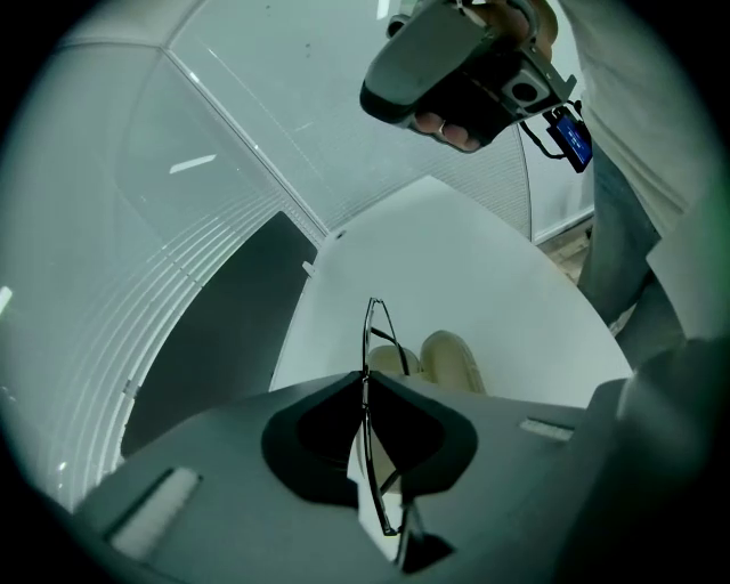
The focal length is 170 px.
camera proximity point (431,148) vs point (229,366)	Point (229,366)
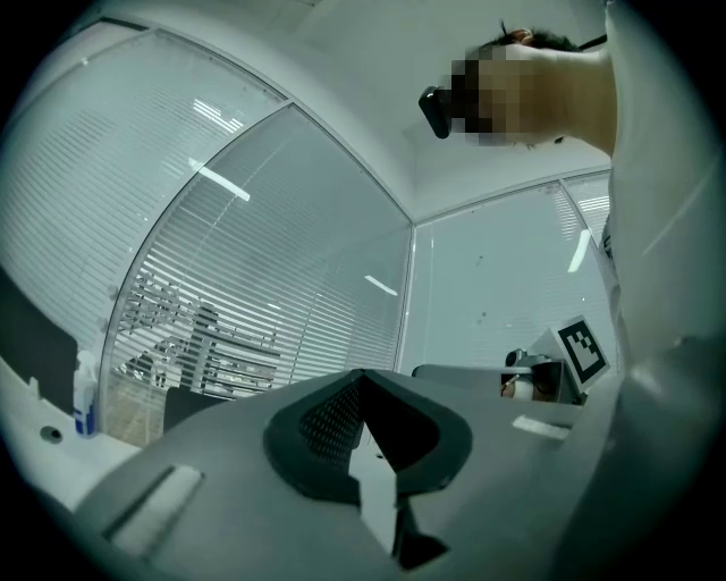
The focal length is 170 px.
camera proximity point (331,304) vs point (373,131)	Point (331,304)
